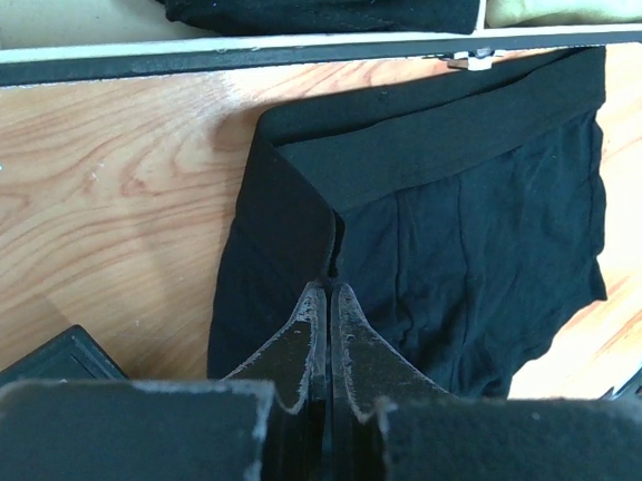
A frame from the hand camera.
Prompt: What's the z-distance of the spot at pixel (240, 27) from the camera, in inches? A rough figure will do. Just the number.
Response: 6

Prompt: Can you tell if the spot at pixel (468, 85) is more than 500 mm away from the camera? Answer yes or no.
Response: no

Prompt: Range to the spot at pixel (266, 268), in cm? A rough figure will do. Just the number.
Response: 18

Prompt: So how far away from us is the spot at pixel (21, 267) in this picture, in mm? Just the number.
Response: 174

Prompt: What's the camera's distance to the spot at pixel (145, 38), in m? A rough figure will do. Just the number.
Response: 0.16

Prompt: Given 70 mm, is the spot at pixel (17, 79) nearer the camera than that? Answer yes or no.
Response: no

